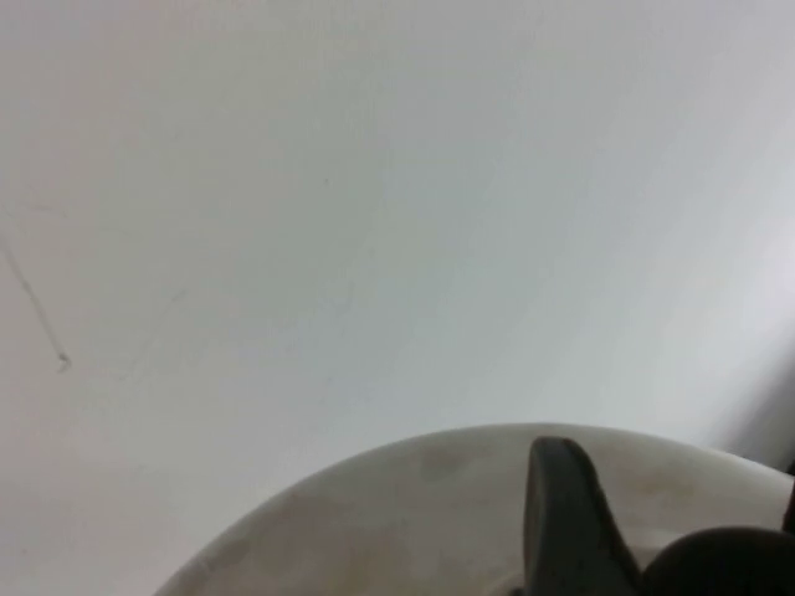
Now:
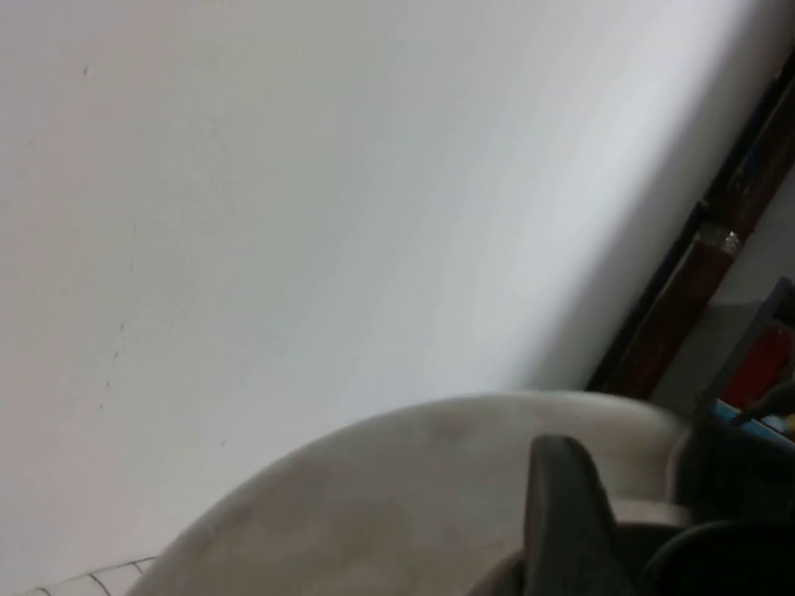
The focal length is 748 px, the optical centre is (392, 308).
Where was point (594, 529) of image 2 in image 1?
on the gripper
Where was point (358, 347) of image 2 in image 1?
[545, 402]
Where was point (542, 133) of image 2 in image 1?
[756, 203]
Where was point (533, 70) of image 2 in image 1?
[747, 145]
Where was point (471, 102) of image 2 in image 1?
[676, 179]
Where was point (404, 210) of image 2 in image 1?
[599, 279]
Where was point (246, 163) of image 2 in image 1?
[450, 244]
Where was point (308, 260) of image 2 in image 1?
[501, 324]
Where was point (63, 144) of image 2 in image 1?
[306, 236]
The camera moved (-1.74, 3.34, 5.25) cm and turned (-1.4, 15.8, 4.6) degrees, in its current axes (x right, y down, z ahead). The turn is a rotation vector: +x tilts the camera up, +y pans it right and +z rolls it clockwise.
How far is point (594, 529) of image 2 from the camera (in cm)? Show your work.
In image 1: it moves with the camera, so can't triangulate
Depth ≈ 8.4 cm
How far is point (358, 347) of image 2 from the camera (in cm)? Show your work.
In image 1: (545, 402)
Lens distortion: small
Without the rotation = (545, 402) rotated by (1.4, -15.8, -4.6) degrees = (343, 378)
Disparity in y = 378 − 347 = 31 px
Pixels from centre = 378 − 308 = 70 px
Depth = (focal length × move down − pixels from centre × move ahead) ÷ disparity = (748 × 3.34 − 70 × 5.25) ÷ 31 = (2498.32 − 367.5) ÷ 31 = 2130.82 ÷ 31 = 68.7 cm
